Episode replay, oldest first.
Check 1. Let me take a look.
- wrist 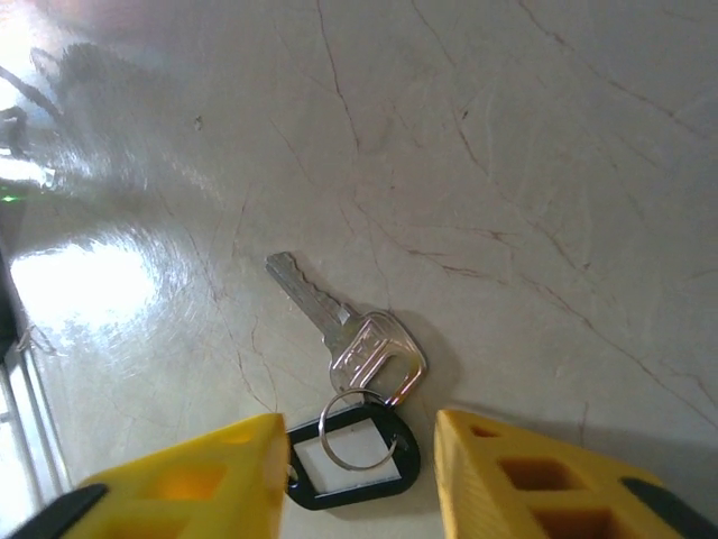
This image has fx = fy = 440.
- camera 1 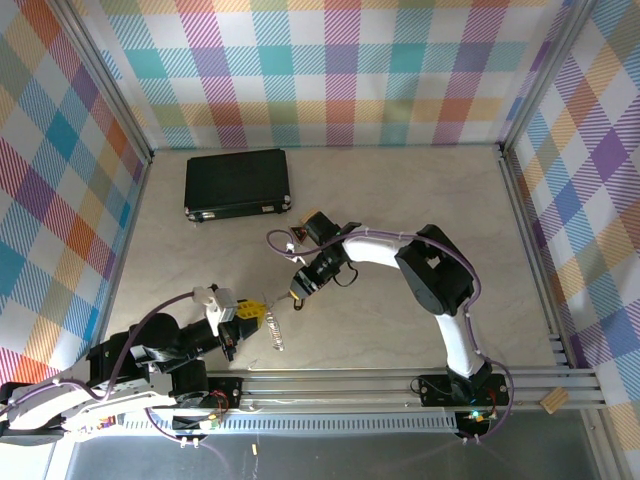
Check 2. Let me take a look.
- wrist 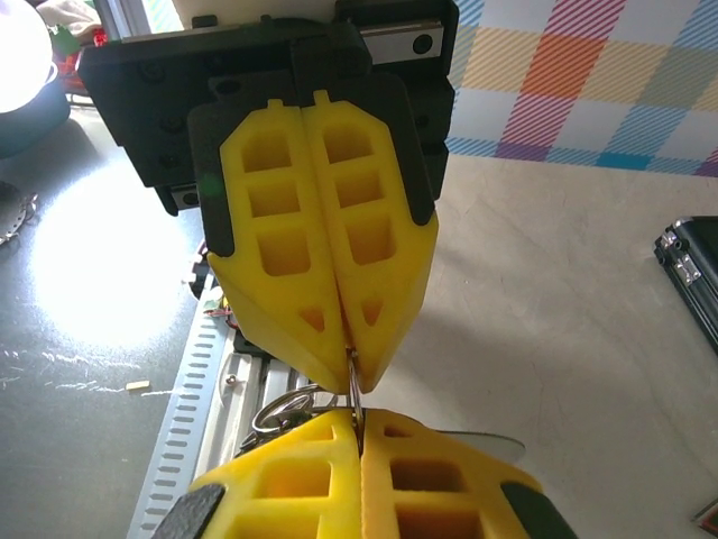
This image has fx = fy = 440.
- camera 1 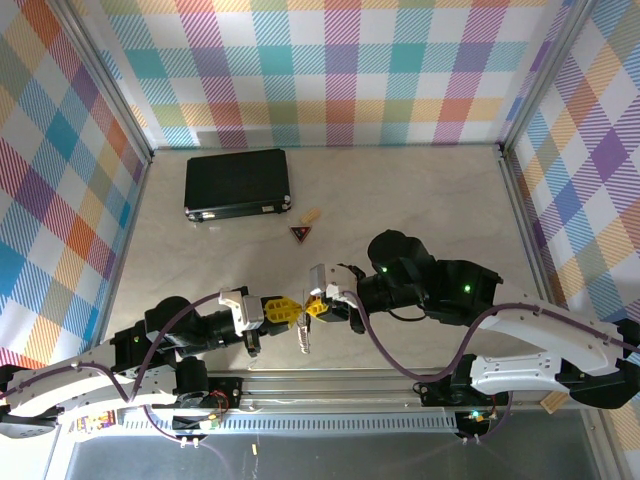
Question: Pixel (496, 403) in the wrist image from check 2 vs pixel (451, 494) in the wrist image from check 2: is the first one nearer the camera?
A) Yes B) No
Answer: B

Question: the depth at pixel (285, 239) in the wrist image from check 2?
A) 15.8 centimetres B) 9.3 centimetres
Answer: B

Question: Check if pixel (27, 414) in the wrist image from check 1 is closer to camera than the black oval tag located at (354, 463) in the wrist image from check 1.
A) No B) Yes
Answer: A

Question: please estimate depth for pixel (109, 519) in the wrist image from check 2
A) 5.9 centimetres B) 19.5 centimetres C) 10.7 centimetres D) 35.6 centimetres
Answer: D

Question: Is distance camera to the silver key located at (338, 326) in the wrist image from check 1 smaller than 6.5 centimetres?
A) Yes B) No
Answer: B

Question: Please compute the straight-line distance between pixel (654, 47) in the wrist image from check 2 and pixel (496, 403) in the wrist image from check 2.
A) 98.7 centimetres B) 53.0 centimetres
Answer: B

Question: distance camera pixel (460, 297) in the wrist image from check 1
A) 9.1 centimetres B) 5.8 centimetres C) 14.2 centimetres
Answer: A

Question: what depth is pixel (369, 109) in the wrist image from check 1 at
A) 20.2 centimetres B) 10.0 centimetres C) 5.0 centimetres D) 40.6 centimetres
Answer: B

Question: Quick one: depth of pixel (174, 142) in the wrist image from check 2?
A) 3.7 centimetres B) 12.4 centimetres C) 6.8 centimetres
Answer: B

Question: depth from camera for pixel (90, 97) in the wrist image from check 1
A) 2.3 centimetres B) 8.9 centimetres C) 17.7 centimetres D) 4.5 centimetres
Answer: C

